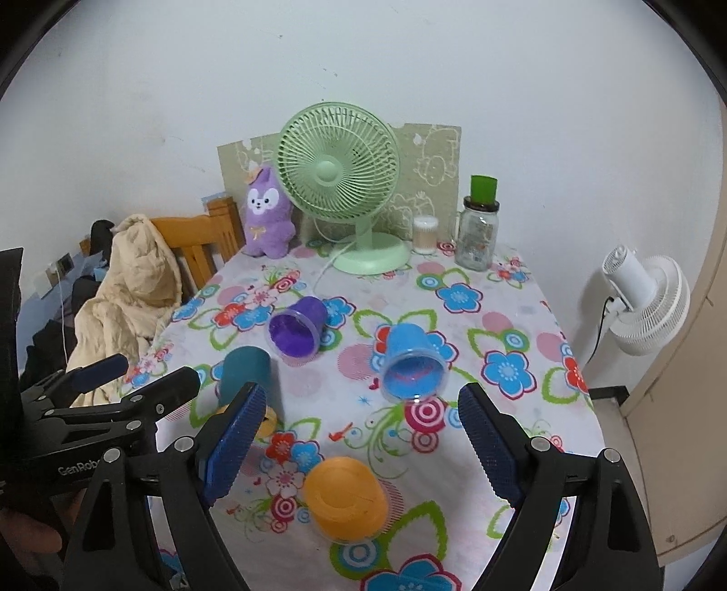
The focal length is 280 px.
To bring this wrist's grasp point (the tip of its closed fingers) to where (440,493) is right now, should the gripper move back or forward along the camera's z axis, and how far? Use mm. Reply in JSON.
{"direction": "forward", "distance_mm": 91}

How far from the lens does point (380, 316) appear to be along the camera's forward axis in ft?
1.442

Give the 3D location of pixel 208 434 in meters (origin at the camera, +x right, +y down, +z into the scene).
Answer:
(-0.050, 0.040, 0.075)

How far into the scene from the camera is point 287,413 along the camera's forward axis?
0.308 meters

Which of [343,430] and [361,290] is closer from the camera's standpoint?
[343,430]

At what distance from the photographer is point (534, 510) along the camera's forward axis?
1.84 inches

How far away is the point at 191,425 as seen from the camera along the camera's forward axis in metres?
0.290

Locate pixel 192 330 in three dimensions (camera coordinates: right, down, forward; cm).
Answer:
(-30.5, 3.5, 44.0)

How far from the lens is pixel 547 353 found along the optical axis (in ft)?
1.128

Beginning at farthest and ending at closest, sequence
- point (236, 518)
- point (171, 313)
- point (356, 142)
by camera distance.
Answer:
point (171, 313), point (356, 142), point (236, 518)

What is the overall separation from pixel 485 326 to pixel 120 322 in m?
0.786

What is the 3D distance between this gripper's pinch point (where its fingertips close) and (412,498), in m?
0.176

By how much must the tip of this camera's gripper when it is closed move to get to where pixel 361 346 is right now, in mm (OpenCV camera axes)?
(-1, 13, 261)

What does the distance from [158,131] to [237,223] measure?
42.1cm

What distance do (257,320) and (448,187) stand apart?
1.620 feet

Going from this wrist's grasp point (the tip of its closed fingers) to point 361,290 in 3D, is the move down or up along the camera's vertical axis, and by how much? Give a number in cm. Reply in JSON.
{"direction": "up", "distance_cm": 7.4}

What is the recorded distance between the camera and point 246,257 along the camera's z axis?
0.652 m

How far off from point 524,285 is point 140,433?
1.921ft

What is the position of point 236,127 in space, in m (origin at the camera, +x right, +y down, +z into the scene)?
(-0.310, -0.457, 0.537)

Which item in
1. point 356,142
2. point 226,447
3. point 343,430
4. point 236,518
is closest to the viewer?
point 226,447

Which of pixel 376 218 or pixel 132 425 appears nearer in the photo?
pixel 132 425

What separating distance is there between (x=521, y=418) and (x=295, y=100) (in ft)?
2.380

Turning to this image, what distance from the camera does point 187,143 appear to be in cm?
56.1

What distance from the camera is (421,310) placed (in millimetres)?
445

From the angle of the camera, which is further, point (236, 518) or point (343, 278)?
point (343, 278)

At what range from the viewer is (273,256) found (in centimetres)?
62.8

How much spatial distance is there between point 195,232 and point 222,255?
0.115 meters
